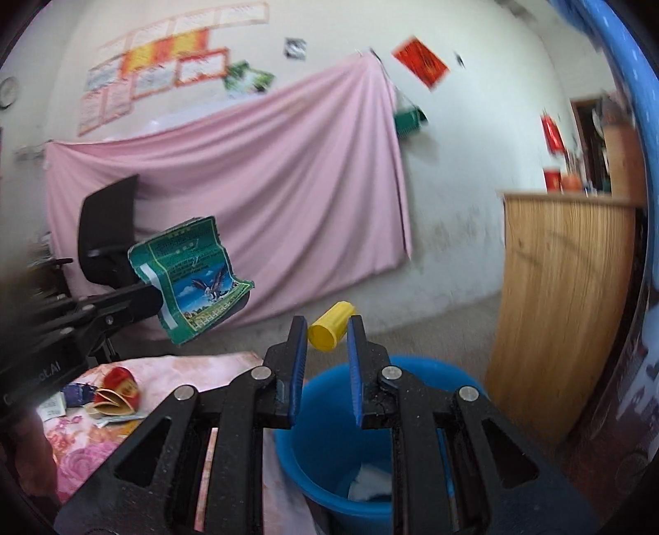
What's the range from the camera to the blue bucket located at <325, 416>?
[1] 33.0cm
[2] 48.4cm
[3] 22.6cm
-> 1
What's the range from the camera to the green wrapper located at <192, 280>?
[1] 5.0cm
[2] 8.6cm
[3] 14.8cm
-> 3
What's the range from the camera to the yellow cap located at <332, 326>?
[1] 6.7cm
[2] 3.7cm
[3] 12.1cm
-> 3
